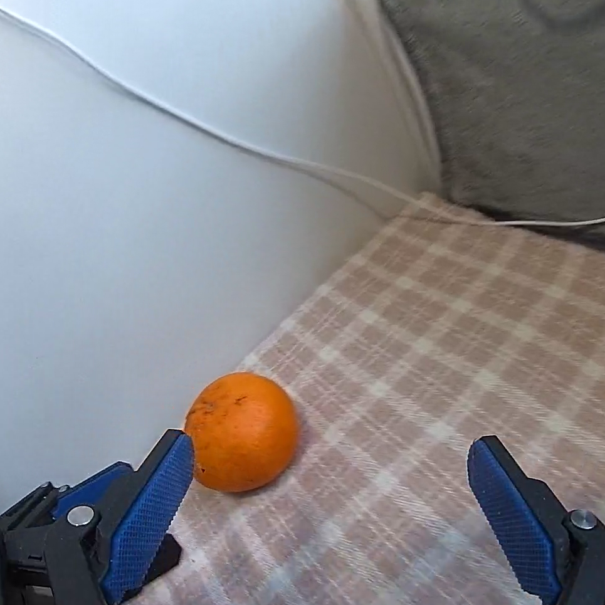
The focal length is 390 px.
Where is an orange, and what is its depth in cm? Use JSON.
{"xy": [242, 428], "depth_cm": 19.1}
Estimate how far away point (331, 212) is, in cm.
29.4
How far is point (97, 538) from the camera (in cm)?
6.2
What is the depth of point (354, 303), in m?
0.281
